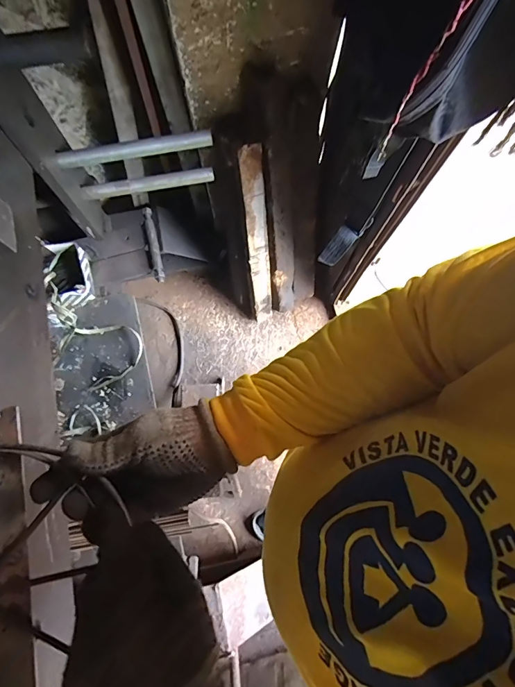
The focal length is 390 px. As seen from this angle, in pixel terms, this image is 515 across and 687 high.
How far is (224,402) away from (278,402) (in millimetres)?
49

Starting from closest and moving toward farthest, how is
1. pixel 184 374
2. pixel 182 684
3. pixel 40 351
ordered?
pixel 182 684
pixel 40 351
pixel 184 374

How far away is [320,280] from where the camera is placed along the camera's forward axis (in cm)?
129.5

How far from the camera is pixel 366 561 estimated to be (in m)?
0.239

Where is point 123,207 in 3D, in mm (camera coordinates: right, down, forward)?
(-405, -409, 1170)

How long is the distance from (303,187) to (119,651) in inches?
38.13

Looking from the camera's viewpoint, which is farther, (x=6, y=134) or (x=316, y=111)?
(x=316, y=111)

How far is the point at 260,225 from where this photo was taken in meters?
0.991

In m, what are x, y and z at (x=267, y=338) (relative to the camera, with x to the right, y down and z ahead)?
(0.035, -0.018, 1.339)

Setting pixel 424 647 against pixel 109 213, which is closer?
pixel 424 647

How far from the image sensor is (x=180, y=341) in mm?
1336

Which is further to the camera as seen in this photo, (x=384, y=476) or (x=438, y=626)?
(x=384, y=476)

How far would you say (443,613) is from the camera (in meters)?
0.194

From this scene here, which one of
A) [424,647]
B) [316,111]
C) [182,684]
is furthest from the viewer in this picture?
[316,111]

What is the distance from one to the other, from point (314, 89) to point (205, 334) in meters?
0.779

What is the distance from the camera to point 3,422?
1.105 feet

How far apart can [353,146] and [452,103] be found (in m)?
0.335

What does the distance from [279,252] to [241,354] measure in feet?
1.273

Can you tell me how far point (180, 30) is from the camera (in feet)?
2.159

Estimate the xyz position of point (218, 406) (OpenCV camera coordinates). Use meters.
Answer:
(-0.035, 0.056, 0.344)

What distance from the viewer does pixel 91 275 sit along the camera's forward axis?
3.102 feet

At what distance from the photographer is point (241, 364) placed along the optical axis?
52.01 inches

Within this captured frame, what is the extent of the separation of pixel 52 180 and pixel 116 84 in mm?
352
